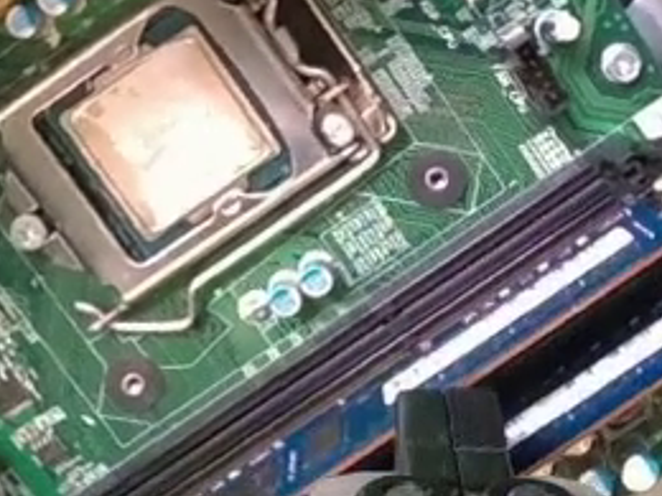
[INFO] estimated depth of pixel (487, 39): 19.5 centimeters
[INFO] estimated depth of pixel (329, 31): 19.2 centimeters
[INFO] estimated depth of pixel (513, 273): 20.0 centimeters
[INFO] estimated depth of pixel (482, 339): 19.0 centimeters
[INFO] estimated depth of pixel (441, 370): 18.8 centimeters
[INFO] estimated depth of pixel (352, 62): 19.4 centimeters
